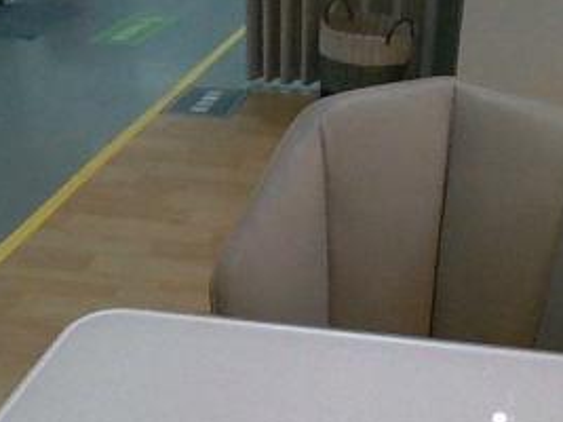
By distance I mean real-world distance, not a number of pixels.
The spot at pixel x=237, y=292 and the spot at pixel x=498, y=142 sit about thirty-one centimetres from each other.
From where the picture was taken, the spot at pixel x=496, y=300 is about eighty-nine centimetres away.
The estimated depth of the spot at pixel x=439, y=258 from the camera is ninety centimetres.
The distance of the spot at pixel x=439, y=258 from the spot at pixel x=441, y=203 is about six centimetres.
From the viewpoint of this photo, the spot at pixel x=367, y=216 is eighty-eight centimetres away.
